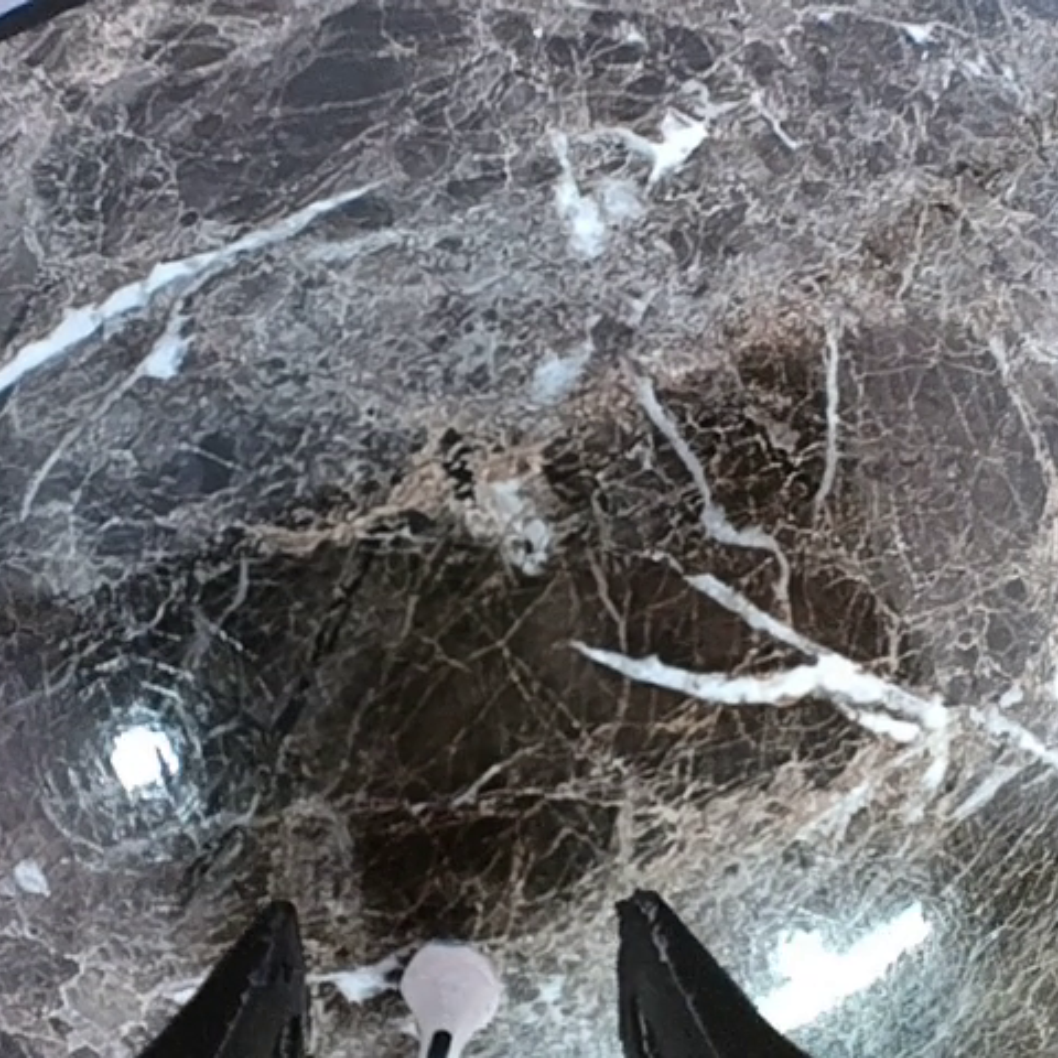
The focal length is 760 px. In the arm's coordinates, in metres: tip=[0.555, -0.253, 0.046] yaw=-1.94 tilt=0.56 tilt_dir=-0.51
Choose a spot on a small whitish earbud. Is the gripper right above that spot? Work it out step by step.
Small whitish earbud: at (452, 990)
Where the gripper would land: (452, 881)
Error right in the picture ≈ 0.001 m
Error up in the picture ≈ -0.021 m
Picture right, in the arm's axes = (cos(yaw), sin(yaw)) = (cos(-1.94), sin(-1.94)) = (-0.361, -0.933)
Picture up, in the arm's axes = (-sin(yaw), cos(yaw)) = (0.933, -0.361)
Move = error right * picture right + error up * picture up = 0.001 * (-0.361, -0.933) + (-0.021) * (0.933, -0.361) = (-0.020, 0.007) m
Goal = tip + move = (0.555, -0.253) + (-0.020, 0.007) = (0.535, -0.246) m
Distance to move = sqrt((-0.020)^2 + 0.007^2) = 0.021 m
Lined up (within 0.02 m)? 0.021 >= 0.02, so no
